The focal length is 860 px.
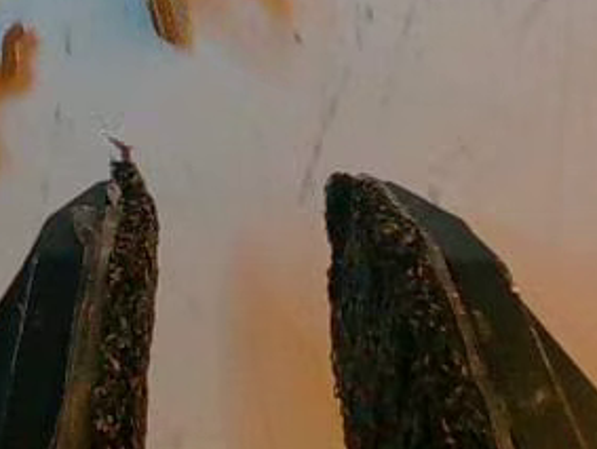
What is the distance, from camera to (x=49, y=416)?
0.231ft

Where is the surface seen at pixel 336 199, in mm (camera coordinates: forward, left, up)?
(111, -5, 3)

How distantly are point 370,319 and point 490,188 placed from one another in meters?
0.075

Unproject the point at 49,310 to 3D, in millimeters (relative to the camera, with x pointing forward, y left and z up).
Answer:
(79, 23, -8)

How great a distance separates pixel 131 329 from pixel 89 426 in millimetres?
16

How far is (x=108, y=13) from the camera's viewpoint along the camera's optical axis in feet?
0.486

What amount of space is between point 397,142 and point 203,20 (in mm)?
42

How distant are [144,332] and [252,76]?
7.4cm

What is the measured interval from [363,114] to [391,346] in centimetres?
7.5

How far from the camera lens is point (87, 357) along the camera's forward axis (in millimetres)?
75

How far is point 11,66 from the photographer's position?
0.153m

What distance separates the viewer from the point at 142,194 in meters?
0.099

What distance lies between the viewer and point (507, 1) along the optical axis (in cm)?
15.1

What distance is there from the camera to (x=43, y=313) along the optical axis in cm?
7.8

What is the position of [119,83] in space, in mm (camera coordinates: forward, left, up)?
(153, 33, 26)

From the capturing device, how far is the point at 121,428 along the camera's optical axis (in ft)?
0.255

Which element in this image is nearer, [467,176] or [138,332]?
[138,332]

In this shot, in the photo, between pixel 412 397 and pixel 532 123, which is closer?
pixel 412 397

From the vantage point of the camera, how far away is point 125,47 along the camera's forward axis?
5.94 inches

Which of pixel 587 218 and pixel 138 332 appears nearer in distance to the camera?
pixel 138 332
